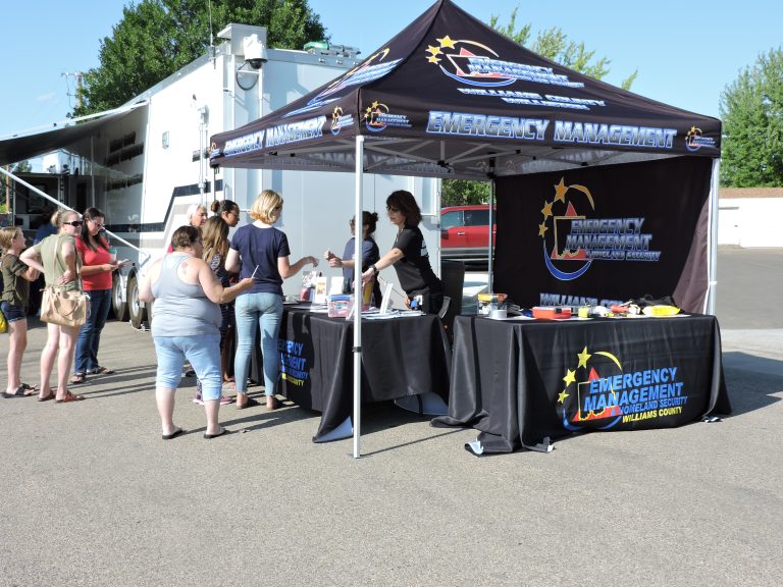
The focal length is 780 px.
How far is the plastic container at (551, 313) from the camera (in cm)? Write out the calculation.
Edges: (531, 313), (571, 313)
Actual span ≈ 29.9 cm
Span in the image = 571 − 531 = 40 px
Distance = focal length × actual span / span in the image = 780 × 29.9 / 40 = 583.0 cm
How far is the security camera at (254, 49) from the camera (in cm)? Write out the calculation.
Edges: (252, 34), (256, 70)
Actual span ≈ 39.3 cm
Span in the image = √((256 − 252)² + (70 − 34)²) = 36 px
Distance = focal length × actual span / span in the image = 780 × 39.3 / 36 = 851.5 cm
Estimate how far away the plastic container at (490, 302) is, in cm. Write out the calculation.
Edges: (477, 306), (506, 306)
Actual span ≈ 21.8 cm
Span in the image = 506 − 477 = 29 px
Distance = focal length × actual span / span in the image = 780 × 21.8 / 29 = 586.3 cm
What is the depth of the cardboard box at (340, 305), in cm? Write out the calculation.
Edges: (327, 305), (353, 304)
Actual span ≈ 19.8 cm
Span in the image = √((353 − 327)² + (305 − 304)²) = 26 px
Distance = focal length × actual span / span in the image = 780 × 19.8 / 26 = 594.0 cm
